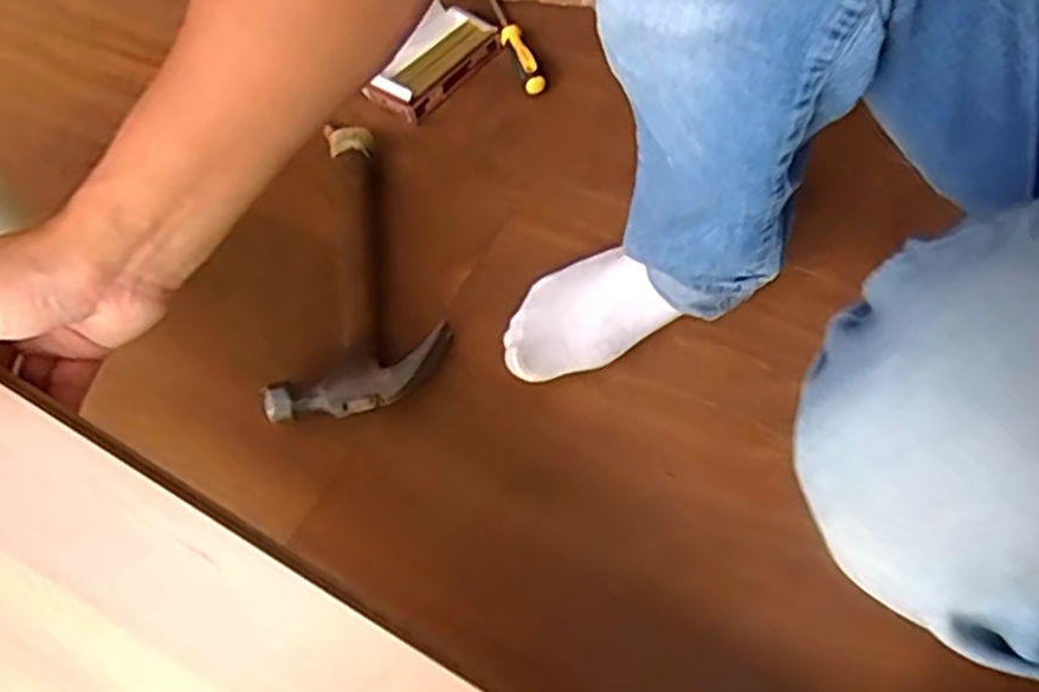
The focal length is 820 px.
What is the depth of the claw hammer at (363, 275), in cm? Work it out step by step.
Opposite edges: (357, 125), (284, 423)
Real span parallel to the image plane ~ 26.7 cm
Span in pixels = sqrt((357 - 284)**2 + (423 - 125)**2) = 307 px
Distance = focal length * real span / span in pixels = 820 * 26.7 / 307 = 71.3 cm
